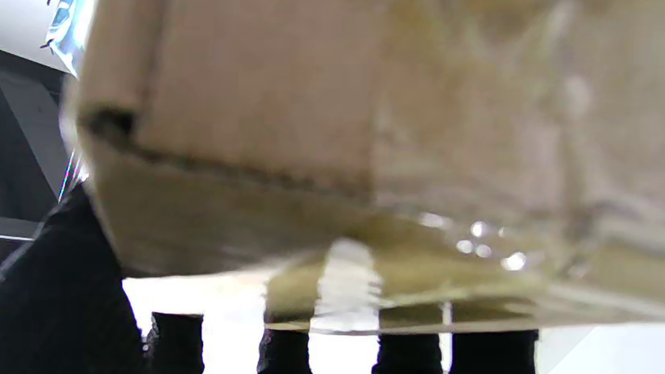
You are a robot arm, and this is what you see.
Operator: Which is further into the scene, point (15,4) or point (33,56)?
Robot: point (33,56)
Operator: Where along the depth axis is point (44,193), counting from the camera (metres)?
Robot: 2.90
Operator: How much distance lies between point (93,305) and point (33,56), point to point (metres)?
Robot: 4.41
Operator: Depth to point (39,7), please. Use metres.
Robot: 3.11
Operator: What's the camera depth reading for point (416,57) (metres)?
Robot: 0.06
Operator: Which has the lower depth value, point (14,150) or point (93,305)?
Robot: point (93,305)
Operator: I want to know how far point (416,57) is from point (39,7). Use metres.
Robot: 3.97
